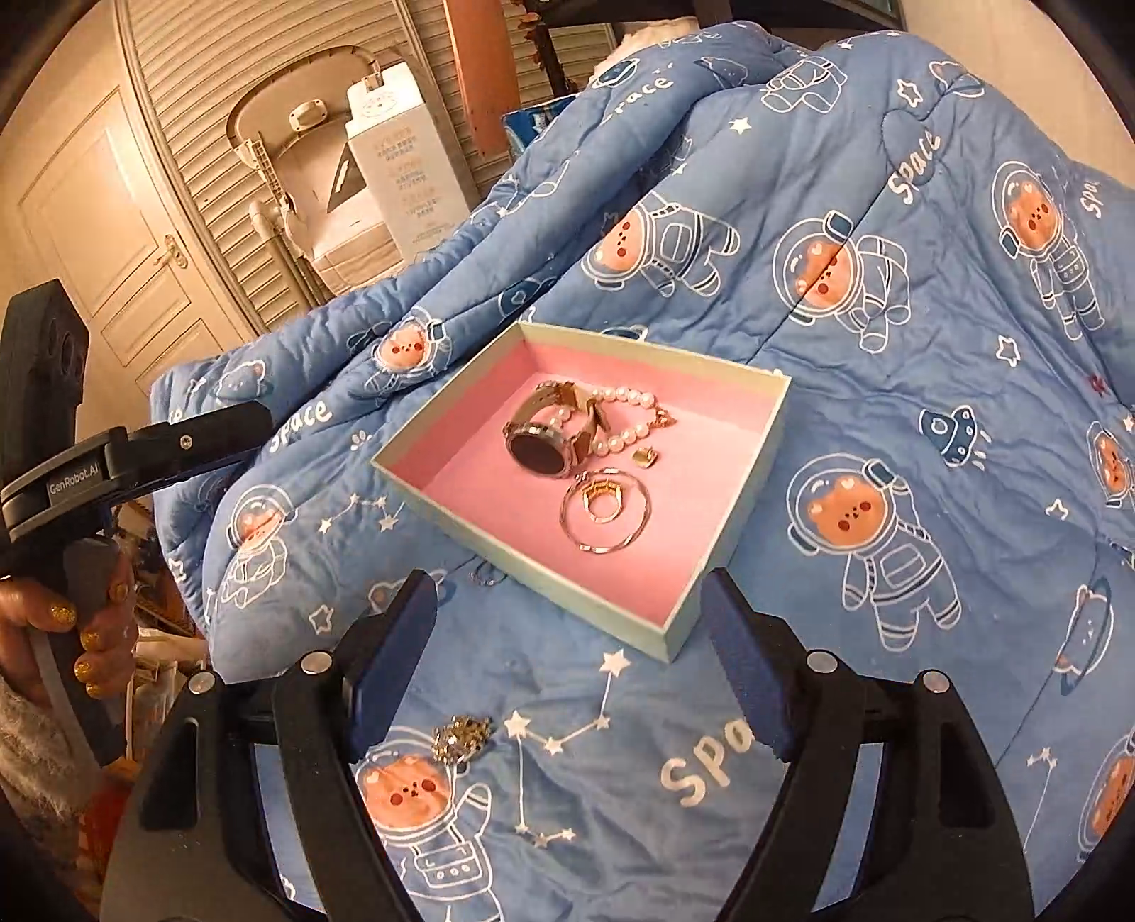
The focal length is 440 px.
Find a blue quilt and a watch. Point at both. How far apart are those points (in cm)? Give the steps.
Blue quilt: at (853, 219), depth ≈ 20.9 cm
Watch: at (541, 450), depth ≈ 25.0 cm
Difference across the image ≈ 25.3 cm
Depth difference = 25.0 − 20.9 = 4.1 cm
Distance = √(difference across the image² + depth difference²) = √(25.3² + 4.1²) = 25.6 cm
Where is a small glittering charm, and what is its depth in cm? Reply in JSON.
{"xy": [462, 737], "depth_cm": 17.1}
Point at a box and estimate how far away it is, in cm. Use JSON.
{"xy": [391, 132], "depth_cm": 41.0}
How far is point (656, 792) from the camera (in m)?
0.138
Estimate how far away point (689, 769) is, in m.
0.141
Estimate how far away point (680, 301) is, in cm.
29.2
